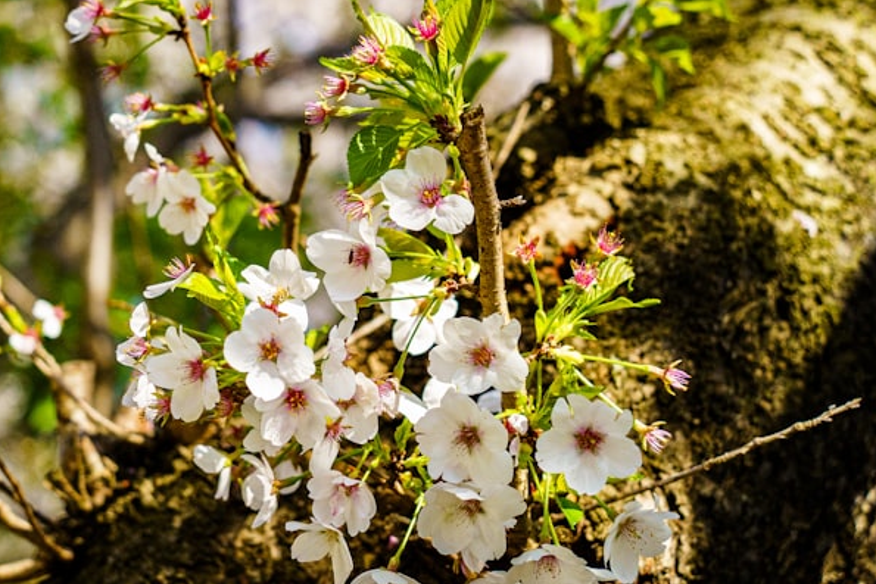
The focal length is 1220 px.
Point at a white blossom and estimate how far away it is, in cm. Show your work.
Location: (588, 443)
Edges: (545, 431), (642, 461)
Apparent size = √((642 − 545)² + (461 − 431)²) = 102 px
Real size ≈ 3.0 cm
Distance from the camera = focal length × real size / apparent size = 1220 × 3.0 / 102 = 35.9 cm
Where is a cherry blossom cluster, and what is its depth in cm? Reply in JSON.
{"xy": [398, 284], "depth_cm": 40.5}
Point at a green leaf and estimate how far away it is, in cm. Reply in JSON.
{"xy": [464, 18], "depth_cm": 37.8}
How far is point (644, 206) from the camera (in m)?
0.512
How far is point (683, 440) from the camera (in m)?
0.467
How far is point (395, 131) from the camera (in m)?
0.387
